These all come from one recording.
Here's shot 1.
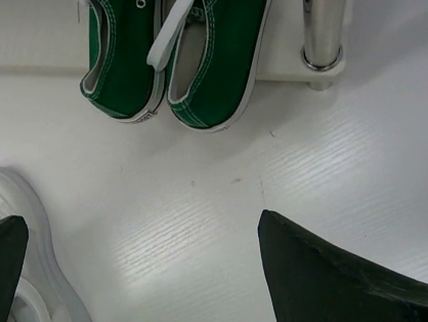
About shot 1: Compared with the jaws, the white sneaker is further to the left in the image.
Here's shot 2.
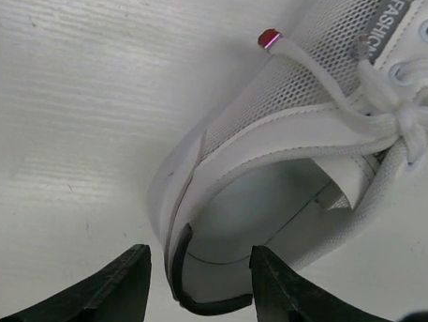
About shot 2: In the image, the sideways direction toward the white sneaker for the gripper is right.
